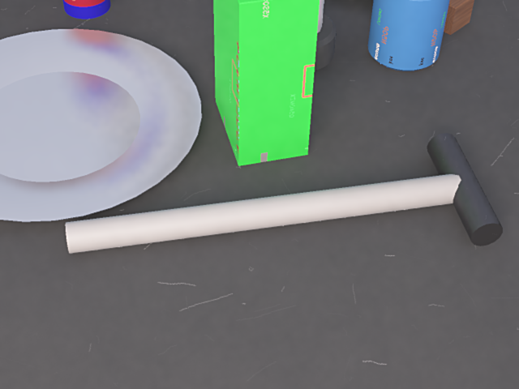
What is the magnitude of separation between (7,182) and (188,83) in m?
0.20

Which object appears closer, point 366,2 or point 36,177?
point 36,177

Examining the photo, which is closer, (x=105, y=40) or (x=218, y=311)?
(x=218, y=311)

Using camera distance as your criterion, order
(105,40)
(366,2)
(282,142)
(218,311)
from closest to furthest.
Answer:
(218,311) → (282,142) → (105,40) → (366,2)

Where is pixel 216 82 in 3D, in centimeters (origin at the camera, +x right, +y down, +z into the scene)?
(-4.0, -10.4, 83.3)

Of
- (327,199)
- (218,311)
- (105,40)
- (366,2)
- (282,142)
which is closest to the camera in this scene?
(218,311)

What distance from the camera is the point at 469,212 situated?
726 mm

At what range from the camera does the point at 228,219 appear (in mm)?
717

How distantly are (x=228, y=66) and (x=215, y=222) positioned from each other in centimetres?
13.8

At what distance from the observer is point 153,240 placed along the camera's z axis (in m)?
0.71

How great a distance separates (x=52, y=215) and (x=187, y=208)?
0.361 ft

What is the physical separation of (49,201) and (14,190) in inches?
1.39

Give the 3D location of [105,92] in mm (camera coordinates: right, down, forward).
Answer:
(-146, -97, 854)

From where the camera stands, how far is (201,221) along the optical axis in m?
0.71

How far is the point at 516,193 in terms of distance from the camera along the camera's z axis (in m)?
0.78

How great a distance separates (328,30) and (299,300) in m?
0.31

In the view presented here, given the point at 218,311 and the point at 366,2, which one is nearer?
the point at 218,311

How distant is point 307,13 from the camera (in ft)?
2.28

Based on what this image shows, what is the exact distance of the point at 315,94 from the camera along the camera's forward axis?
34.05 inches

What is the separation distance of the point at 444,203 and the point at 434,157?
0.05 m

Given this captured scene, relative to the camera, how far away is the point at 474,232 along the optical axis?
28.22 inches

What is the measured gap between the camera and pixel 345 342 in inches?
26.01

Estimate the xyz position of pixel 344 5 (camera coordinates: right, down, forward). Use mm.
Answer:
(92, -205, 975)
